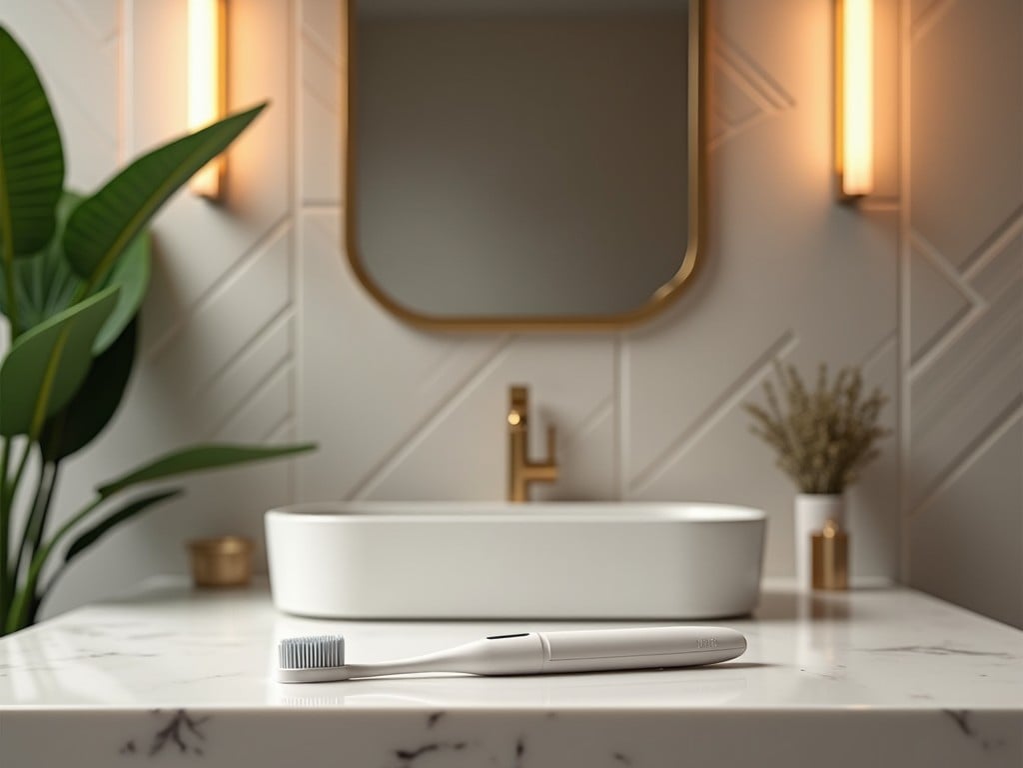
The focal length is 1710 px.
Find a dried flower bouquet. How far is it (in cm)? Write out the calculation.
Pixel: (820, 427)
Endpoints: (763, 387), (871, 460)
Span in pixels = sqrt((871 - 763)^2 + (460 - 387)^2) = 130 px
True span: about 12.3 cm
Distance from the camera = focal length * true span / span in pixels = 1710 * 12.3 / 130 = 161.8 cm
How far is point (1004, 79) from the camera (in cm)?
167.1
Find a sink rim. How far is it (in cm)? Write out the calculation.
Pixel: (519, 512)
Endpoints: (270, 512), (765, 512)
Span in pixels = 765 - 270 = 495 px
True span: about 46.6 cm
Distance from the camera = focal length * true span / span in pixels = 1710 * 46.6 / 495 = 161.0 cm
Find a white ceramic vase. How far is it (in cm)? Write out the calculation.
Pixel: (811, 525)
Endpoints: (797, 584), (823, 494)
Span in pixels = sqrt((823 - 797)^2 + (584 - 494)^2) = 94 px
True span: about 8.8 cm
Distance from the camera = focal length * true span / span in pixels = 1710 * 8.8 / 94 = 160.1 cm
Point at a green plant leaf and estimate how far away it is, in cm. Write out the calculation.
Pixel: (201, 463)
Endpoints: (96, 489), (313, 442)
Span in pixels = sqrt((313 - 96)^2 + (489 - 442)^2) = 222 px
True span: about 20.2 cm
Distance from the camera = focal length * true span / span in pixels = 1710 * 20.2 / 222 = 155.6 cm
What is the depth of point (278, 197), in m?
1.699
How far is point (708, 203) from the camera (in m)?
1.682
